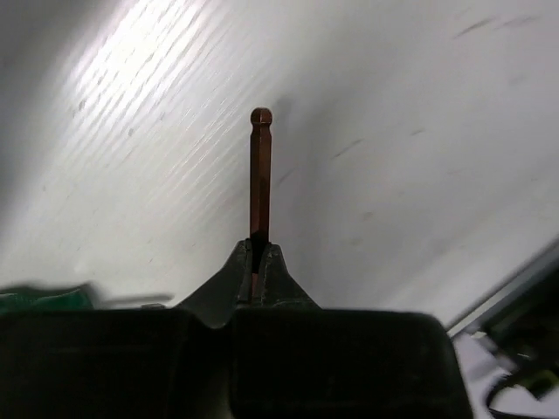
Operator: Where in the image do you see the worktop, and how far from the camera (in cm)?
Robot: (393, 131), 16.9 cm
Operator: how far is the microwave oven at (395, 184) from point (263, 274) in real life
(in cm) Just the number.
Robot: not found
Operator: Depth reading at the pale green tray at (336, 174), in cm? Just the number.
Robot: not found
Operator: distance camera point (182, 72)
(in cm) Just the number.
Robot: 14.7
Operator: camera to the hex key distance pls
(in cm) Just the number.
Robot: 15.8
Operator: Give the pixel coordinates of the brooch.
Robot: not in view
